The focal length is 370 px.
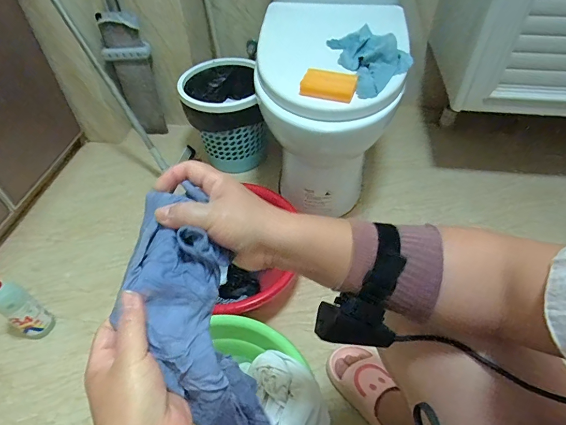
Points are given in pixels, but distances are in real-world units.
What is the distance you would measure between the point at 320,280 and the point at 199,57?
1098 millimetres

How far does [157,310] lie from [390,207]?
841mm

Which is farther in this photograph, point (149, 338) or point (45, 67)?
point (45, 67)

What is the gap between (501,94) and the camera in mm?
873

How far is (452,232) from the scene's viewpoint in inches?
13.33

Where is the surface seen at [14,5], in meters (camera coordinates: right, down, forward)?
(-0.702, -0.541, 0.957)

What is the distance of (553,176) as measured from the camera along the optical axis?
3.674 ft

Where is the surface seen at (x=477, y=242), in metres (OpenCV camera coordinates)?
(0.175, 0.027, 0.331)

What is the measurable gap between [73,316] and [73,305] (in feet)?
0.100

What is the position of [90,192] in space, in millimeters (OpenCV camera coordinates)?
(-593, -61, 1136)

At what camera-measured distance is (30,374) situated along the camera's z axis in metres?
0.780

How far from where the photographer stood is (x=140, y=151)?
1.207 meters

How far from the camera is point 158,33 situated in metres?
1.110

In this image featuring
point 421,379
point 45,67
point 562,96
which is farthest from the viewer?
point 45,67

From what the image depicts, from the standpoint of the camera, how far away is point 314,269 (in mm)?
332

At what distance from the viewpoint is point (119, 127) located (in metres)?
1.259

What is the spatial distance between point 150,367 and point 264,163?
88.8 centimetres

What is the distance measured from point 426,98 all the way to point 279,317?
3.100 ft

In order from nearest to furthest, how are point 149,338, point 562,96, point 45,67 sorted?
point 149,338
point 562,96
point 45,67

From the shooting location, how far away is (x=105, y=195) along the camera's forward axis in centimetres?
112.0

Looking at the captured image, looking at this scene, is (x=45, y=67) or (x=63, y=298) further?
(x=45, y=67)

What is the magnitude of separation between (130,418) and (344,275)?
19.4cm

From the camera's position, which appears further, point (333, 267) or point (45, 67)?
point (45, 67)
